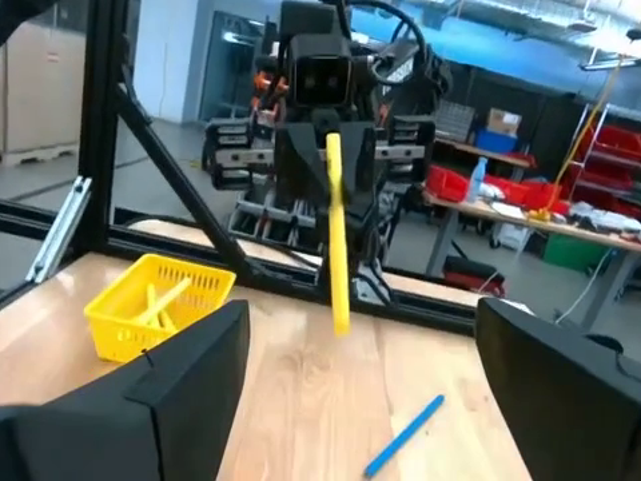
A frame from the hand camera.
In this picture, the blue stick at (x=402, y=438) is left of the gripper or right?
Right

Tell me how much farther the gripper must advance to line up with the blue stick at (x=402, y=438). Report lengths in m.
0.218 metres

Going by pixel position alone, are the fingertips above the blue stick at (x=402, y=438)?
Yes

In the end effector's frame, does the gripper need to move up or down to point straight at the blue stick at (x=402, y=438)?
Down

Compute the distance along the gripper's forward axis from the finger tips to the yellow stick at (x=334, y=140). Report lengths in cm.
22.6 centimetres

